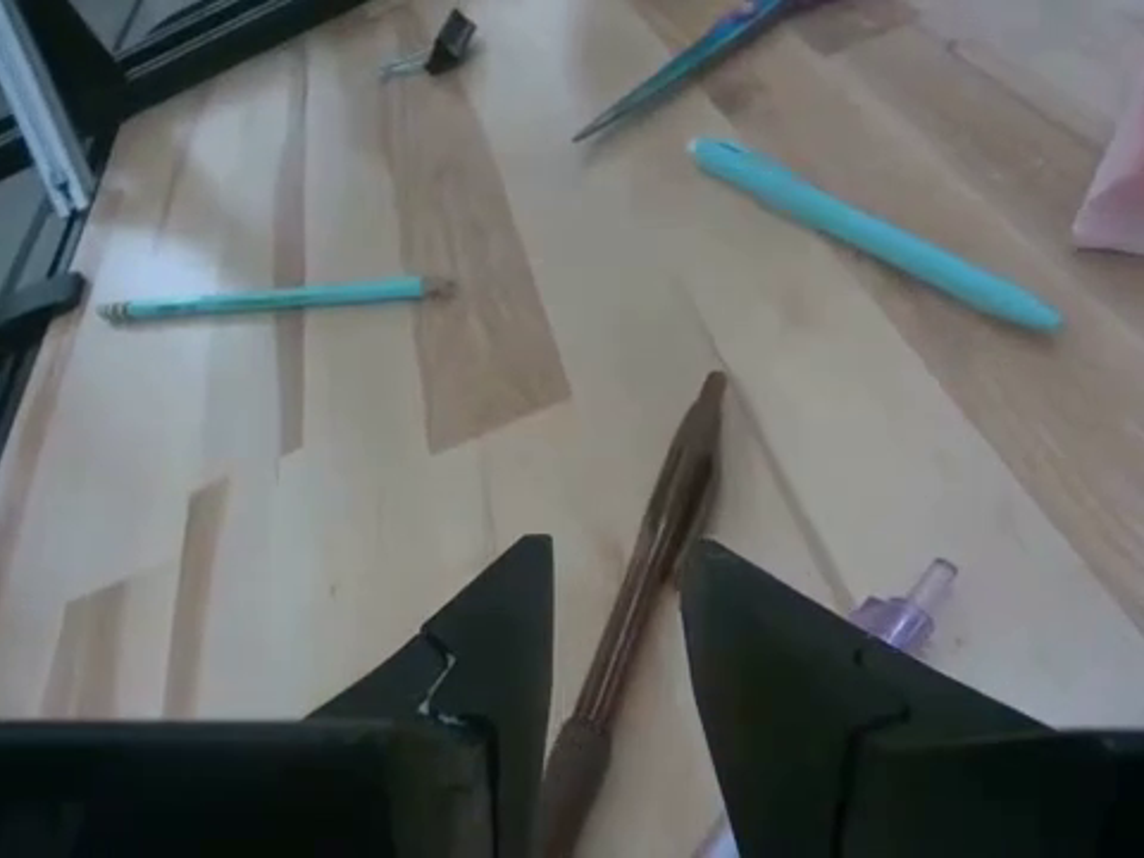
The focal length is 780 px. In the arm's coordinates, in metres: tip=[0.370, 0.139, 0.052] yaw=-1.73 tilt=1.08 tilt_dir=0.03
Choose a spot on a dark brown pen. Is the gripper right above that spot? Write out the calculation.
Dark brown pen: at (689, 473)
Going straight down, the gripper lands at: (706, 725)
Gap right in the picture ≈ 0.005 m, after correcting for the viewing angle (in raw pixels, the point is left of the landing spot)
Gap up in the picture ≈ 0.059 m
Picture right, in the arm's axes = (cos(yaw), sin(yaw)) = (cos(-1.73), sin(-1.73)) = (-0.159, -0.987)
Picture up, in the arm's axes = (-sin(yaw), cos(yaw)) = (0.987, -0.159)
Move = gap right × picture right + gap up × picture up = 0.005 × (-0.159, -0.987) + 0.059 × (0.987, -0.159) = (0.057, -0.014) m
New position = tip + move = (0.370, 0.139) + (0.057, -0.014) = (0.427, 0.125) m
Length of the move = √(0.057² + (-0.014)²) = 0.059 m
Lined up (within 0.02 m)? 0.059 ≥ 0.02, so no
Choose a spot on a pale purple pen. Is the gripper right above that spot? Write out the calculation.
Pale purple pen: at (894, 618)
Going straight down, the gripper lands at: (706, 725)
Gap right in the picture ≈ 0.042 m
Gap up in the picture ≈ 0.017 m
Picture right, in the arm's axes = (cos(yaw), sin(yaw)) = (cos(-1.73), sin(-1.73)) = (-0.159, -0.987)
Picture up, in the arm's axes = (-sin(yaw), cos(yaw)) = (0.987, -0.159)
Move = gap right × picture right + gap up × picture up = 0.042 × (-0.159, -0.987) + 0.017 × (0.987, -0.159) = (0.010, -0.044) m
New position = tip + move = (0.370, 0.139) + (0.010, -0.044) = (0.380, 0.095) m
Length of the move = √(0.010² + (-0.044)²) = 0.045 m
Lined up (within 0.02 m)? 0.045 ≥ 0.02, so no
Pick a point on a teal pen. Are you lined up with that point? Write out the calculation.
Teal pen: at (725, 158)
Going straight down, the gripper lands at: (706, 725)
Gap right in the picture ≈ 0.031 m
Gap up in the picture ≈ 0.185 m
Picture right, in the arm's axes = (cos(yaw), sin(yaw)) = (cos(-1.73), sin(-1.73)) = (-0.159, -0.987)
Picture up, in the arm's axes = (-sin(yaw), cos(yaw)) = (0.987, -0.159)
Move = gap right × picture right + gap up × picture up = 0.031 × (-0.159, -0.987) + 0.185 × (0.987, -0.159) = (0.178, -0.060) m
New position = tip + move = (0.370, 0.139) + (0.178, -0.060) = (0.548, 0.079) m
Length of the move = √(0.178² + (-0.060)²) = 0.188 m
Lined up (within 0.02 m)? 0.188 ≥ 0.02, so no
